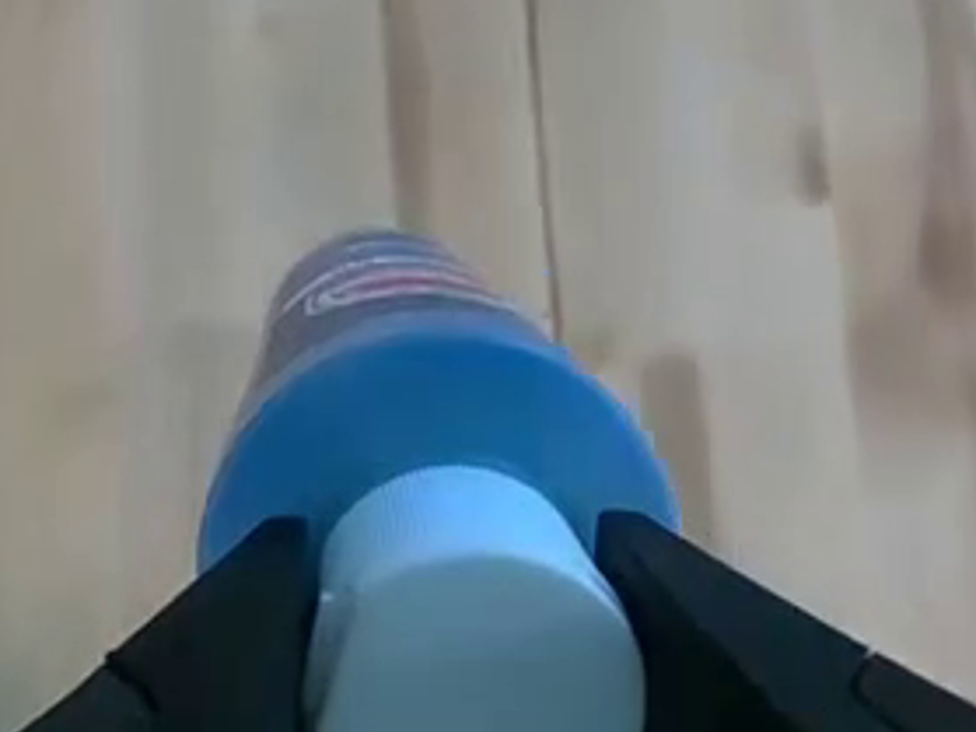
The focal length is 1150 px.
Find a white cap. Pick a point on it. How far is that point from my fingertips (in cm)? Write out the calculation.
Where the fingertips would meet: pixel (479, 577), depth ≈ 10.9 cm
White cap: pixel (470, 684), depth ≈ 8.8 cm
Ahead = object depth - fingertip depth = 8.8 - 10.9 = -2.1 cm
Right of the fingertips ≈ -0.3 cm
Down from the fingertips ≈ 0.5 cm
Straight-line distance = sqrt(ahead^2 + right^2 + down^2) = sqrt((-2.1)^2 + (-0.3)^2 + 0.5^2) = 2.2 cm
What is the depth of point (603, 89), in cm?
34.5
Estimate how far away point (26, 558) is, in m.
0.334
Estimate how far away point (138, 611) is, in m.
0.333
